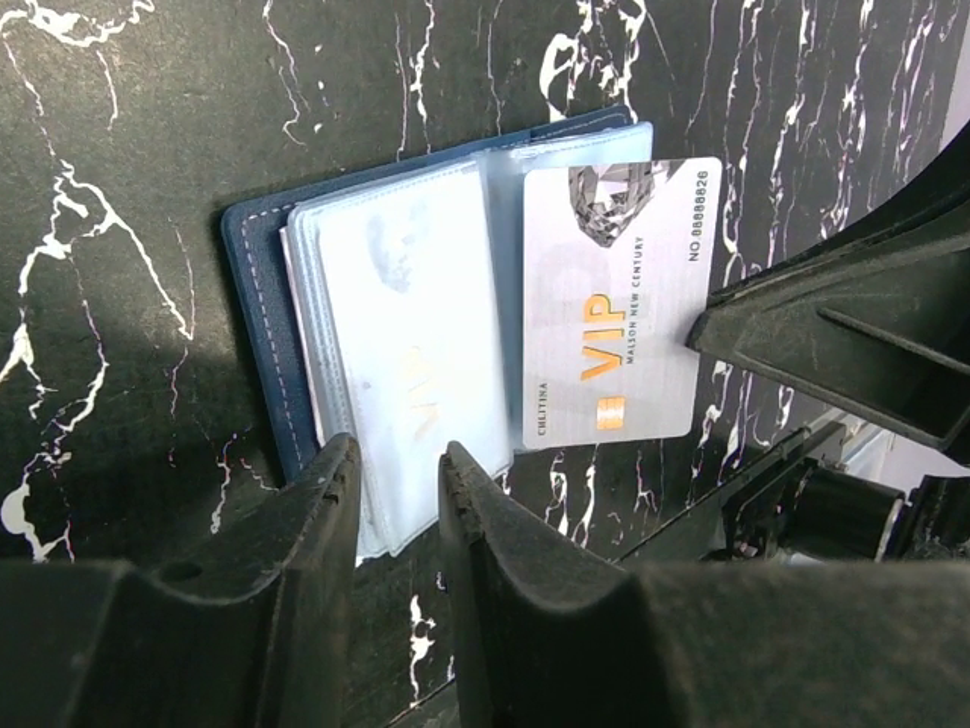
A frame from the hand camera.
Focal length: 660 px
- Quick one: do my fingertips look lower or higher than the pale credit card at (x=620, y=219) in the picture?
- lower
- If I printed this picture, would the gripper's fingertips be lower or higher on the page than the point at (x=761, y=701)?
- higher
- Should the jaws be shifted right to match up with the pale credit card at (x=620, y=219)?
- yep
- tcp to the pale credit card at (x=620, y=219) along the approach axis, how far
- 62 millimeters
